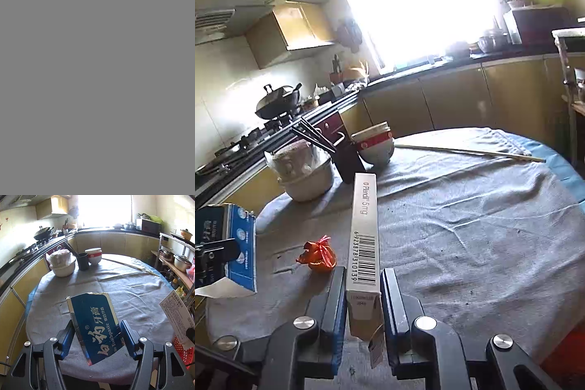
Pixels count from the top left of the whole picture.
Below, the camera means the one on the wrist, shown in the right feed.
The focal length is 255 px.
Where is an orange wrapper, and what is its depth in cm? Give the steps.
Location: (318, 257)
Edges: (304, 244), (336, 261)
Span in pixels = √((336 - 304)² + (261 - 244)²) = 36 px
True span ≈ 6.2 cm
Distance from the camera = focal length · true span / span in pixels = 255 · 6.2 / 36 = 43.9 cm
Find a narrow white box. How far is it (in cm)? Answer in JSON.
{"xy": [366, 230], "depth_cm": 12.2}
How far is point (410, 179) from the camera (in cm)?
59.9
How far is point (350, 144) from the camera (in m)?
0.689
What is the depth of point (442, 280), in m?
0.322
